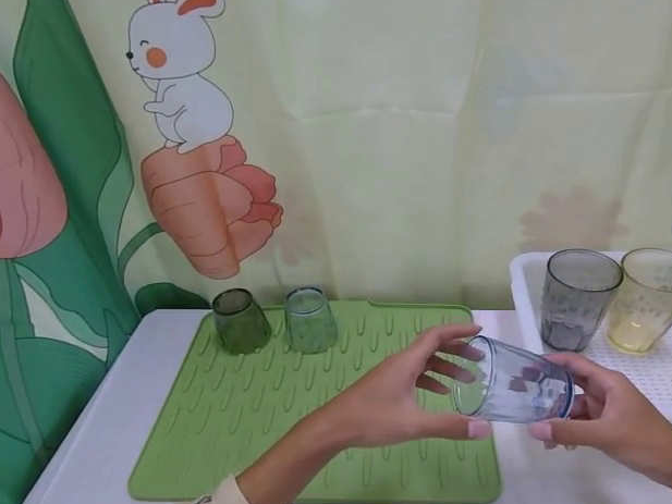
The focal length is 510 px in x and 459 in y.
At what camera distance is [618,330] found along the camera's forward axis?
62.9cm

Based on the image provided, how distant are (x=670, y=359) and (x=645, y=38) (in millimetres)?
429

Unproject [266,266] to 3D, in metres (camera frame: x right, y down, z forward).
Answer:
(-0.110, 0.026, 0.824)

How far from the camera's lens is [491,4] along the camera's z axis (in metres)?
0.524

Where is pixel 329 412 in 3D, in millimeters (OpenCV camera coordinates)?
(-5, 139, 404)

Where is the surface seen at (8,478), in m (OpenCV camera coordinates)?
(-0.360, 0.276, 0.592)

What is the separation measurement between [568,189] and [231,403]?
1.780 feet

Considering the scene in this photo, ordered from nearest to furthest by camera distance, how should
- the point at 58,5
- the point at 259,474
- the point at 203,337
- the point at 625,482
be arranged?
the point at 259,474, the point at 625,482, the point at 58,5, the point at 203,337

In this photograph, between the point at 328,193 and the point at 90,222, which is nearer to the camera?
the point at 328,193

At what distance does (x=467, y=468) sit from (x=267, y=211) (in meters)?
0.458

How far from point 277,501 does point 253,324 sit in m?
0.357

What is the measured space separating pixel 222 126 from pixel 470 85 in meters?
0.320

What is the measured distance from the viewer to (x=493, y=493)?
1.704 feet

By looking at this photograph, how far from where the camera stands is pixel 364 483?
542mm

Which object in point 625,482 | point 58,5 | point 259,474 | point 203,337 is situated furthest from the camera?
point 203,337

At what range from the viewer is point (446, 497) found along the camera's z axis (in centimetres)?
52.1

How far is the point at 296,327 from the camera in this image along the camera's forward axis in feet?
2.416

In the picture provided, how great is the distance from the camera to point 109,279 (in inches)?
30.24

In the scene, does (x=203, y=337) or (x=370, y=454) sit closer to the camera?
(x=370, y=454)

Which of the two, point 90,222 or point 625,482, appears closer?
point 625,482

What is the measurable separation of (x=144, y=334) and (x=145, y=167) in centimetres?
28.5

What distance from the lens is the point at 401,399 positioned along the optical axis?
1.302 ft

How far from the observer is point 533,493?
1.689 feet
